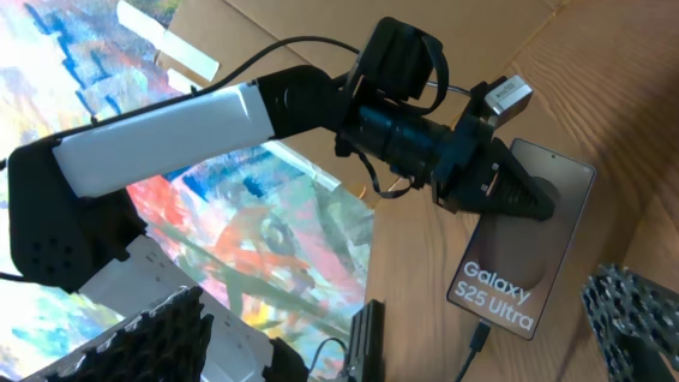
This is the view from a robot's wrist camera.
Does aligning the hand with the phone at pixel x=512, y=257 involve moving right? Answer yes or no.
yes
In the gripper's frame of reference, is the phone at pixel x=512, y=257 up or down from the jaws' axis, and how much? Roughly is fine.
13 centimeters down
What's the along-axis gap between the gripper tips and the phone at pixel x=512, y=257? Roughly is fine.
about 19 centimeters
